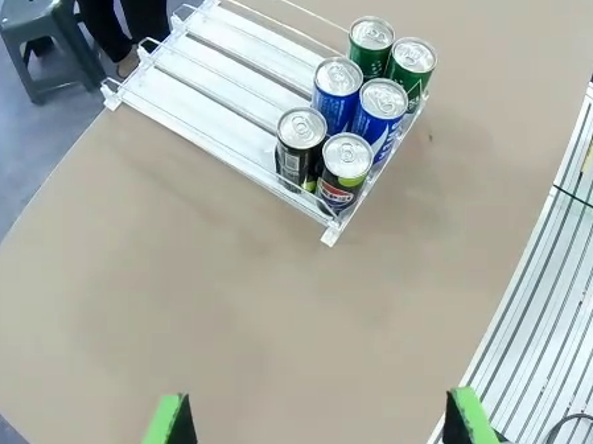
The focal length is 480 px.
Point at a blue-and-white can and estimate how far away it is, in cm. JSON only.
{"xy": [384, 102], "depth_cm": 47.4}
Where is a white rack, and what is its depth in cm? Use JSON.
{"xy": [231, 66], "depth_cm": 63.2}
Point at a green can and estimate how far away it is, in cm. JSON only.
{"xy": [414, 56], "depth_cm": 49.4}
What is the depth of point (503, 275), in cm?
58.2
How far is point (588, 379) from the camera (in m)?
0.685
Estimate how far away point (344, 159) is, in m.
0.470
